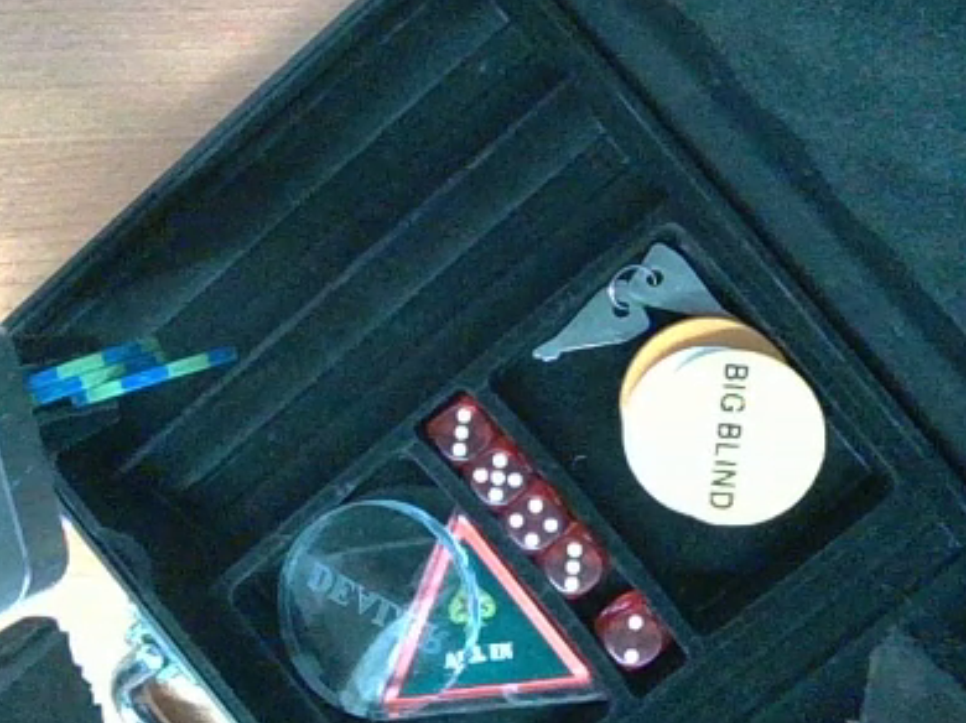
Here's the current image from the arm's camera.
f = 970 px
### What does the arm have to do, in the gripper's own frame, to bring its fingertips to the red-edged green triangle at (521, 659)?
right by 0.014 m, down by 0.138 m, forward by 0.141 m

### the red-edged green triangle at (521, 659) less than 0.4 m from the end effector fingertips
yes

